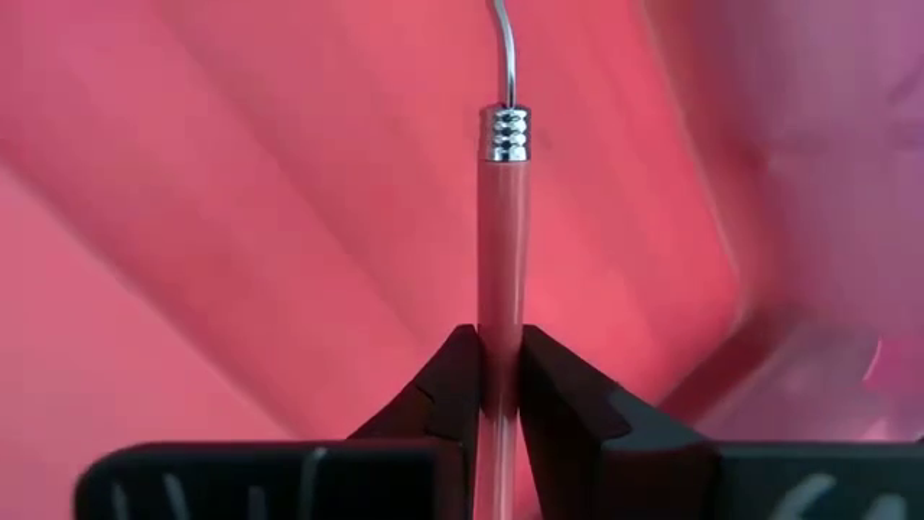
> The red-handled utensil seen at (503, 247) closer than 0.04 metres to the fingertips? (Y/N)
Y
